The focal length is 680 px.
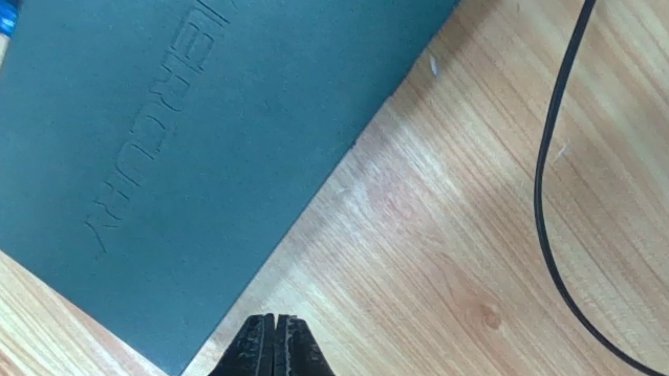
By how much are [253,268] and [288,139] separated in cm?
4.4

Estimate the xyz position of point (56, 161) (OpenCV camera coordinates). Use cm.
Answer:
(-8.7, -0.8, 20.6)

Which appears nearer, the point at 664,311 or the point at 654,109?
the point at 654,109

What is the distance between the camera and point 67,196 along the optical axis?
0.689ft

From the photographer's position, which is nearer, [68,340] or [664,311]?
[664,311]

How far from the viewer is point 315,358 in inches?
4.45

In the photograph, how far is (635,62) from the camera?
17.9 cm

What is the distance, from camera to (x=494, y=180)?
0.200m

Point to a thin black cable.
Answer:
[538,193]

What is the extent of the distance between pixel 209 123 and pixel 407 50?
5.8cm

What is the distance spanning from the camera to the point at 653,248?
19.6 cm

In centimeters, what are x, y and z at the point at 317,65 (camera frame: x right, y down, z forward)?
(-0.5, -3.1, 17.5)

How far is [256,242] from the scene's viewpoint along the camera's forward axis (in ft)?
0.653

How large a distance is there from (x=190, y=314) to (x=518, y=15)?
0.431 feet

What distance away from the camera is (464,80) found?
192 millimetres

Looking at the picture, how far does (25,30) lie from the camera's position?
19.0 centimetres

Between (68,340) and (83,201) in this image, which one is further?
(68,340)

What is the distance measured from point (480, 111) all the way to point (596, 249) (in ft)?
0.173
